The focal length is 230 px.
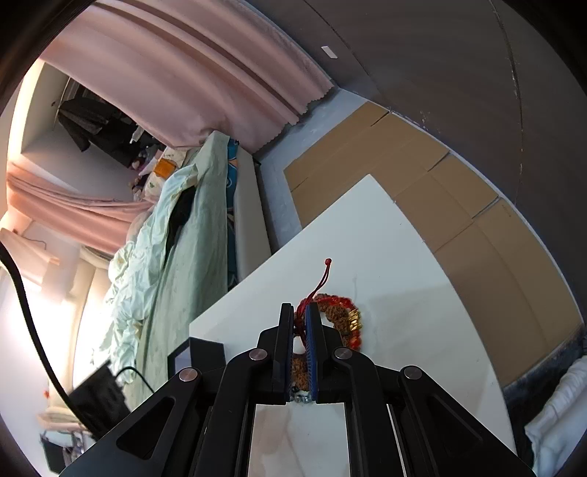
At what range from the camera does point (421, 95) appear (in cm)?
51.1

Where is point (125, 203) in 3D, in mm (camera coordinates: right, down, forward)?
(-1491, -428, 1524)

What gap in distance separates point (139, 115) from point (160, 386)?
1.475 m

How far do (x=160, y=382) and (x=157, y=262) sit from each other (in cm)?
44.6

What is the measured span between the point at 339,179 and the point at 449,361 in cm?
91.5

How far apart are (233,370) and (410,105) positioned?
3.100ft

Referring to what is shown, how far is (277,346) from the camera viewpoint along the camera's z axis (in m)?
0.083

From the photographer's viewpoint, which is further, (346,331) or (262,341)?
(346,331)

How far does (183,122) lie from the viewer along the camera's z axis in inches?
45.78

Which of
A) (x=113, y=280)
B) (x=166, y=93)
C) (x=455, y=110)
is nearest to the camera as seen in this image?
(x=455, y=110)

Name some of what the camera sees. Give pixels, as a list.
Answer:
- red cord bracelet (312,295)

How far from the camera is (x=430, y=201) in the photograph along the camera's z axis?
0.615 m

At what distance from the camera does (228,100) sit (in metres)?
1.159

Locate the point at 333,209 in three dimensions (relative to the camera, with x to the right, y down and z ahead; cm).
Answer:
(4.4, -5.2, 26.6)

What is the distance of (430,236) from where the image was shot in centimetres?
58.0

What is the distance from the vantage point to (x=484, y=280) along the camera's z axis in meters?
0.428

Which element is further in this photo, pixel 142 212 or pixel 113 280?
pixel 142 212

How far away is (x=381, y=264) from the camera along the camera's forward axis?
19.7 cm
